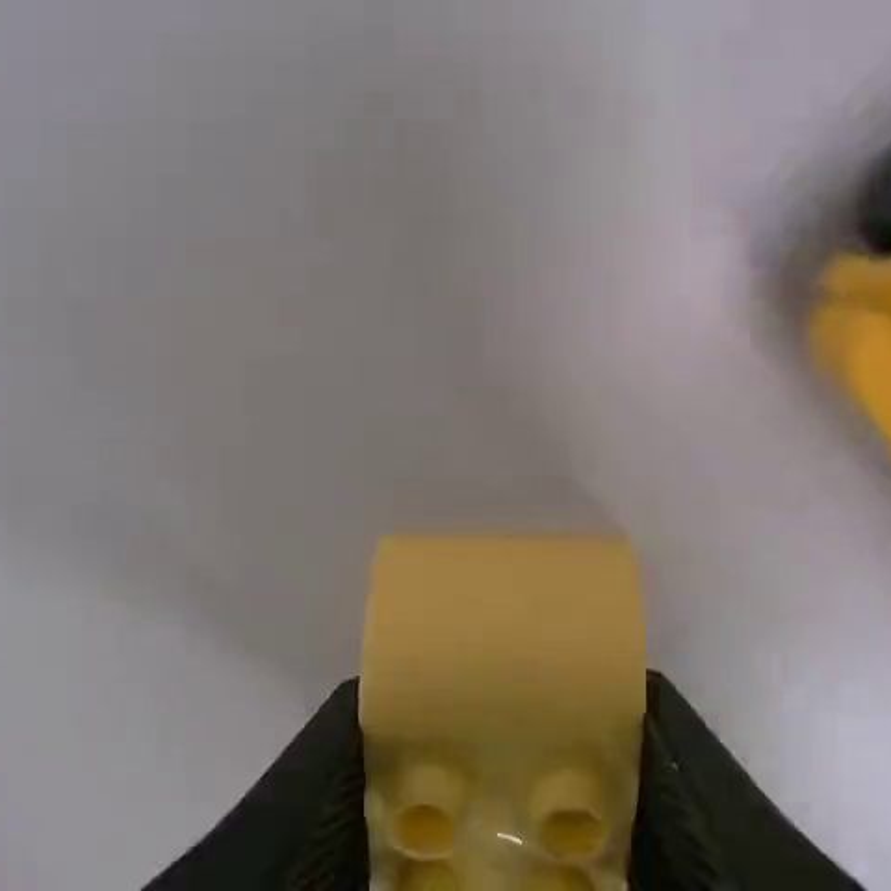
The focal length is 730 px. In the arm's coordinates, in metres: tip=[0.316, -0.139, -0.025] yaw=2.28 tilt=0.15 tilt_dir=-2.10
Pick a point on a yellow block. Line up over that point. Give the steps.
Yellow block: pixel (503, 641)
Going straight down, the gripper lands at: (502, 715)
Error right in the image ≈ 0.001 m
Error up in the image ≈ 0.018 m
Image right, in the arm's axes = (cos(yaw), sin(yaw)) = (cos(2.28), sin(2.28)) = (-0.651, 0.759)
Image up, in the arm's axes = (-sin(yaw), cos(yaw)) = (-0.759, -0.651)
Move = error right × image right + error up × image up = 0.001 × (-0.651, 0.759) + 0.018 × (-0.759, -0.651) = (-0.014, -0.011) m
Goal = tip + move = (0.316, -0.139) + (-0.014, -0.011) = (0.302, -0.150) m
Distance to move = √((-0.014)² + (-0.011)²) = 0.018 m
Lined up before moving (within 0.02 m)? 0.018 < 0.02, so yes
